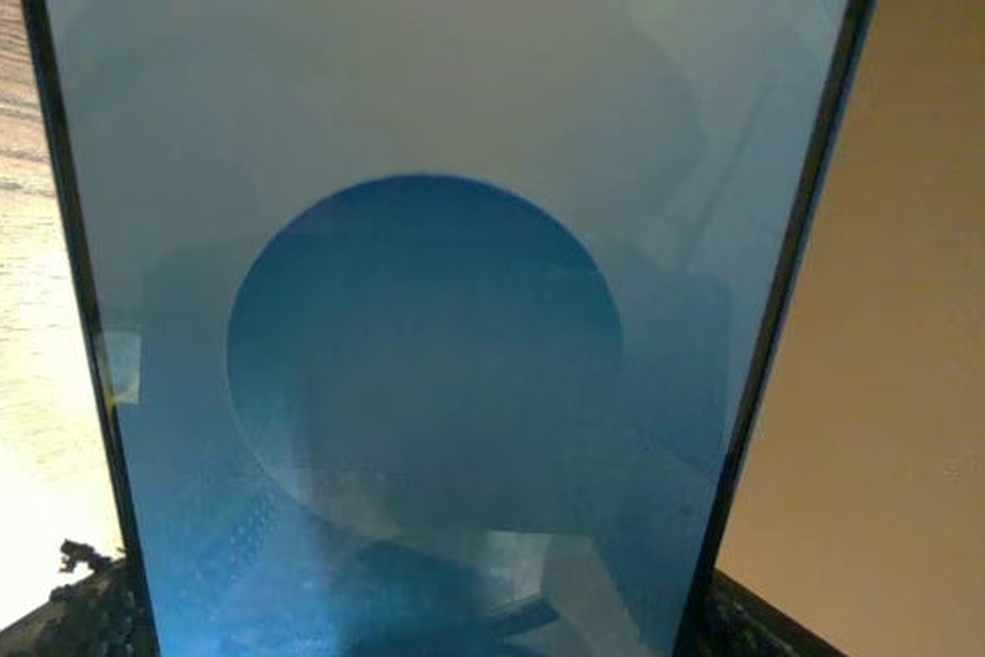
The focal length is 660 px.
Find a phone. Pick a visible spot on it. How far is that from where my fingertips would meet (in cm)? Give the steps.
Where the fingertips would meet: pixel (420, 599), depth ≈ 9.5 cm
Phone: pixel (436, 211), depth ≈ 6.9 cm
Ahead = object depth - fingertip depth = 6.9 - 9.5 = -2.6 cm
Right of the fingertips ≈ 0.2 cm
Down from the fingertips ≈ -5.0 cm
Distance = sqrt(ahead^2 + right^2 + down^2) = sqrt((-2.6)^2 + 0.2^2 + (-5.0)^2) = 5.6 cm
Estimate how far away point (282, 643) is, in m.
0.089
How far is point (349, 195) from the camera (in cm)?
6.8
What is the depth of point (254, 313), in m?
0.072
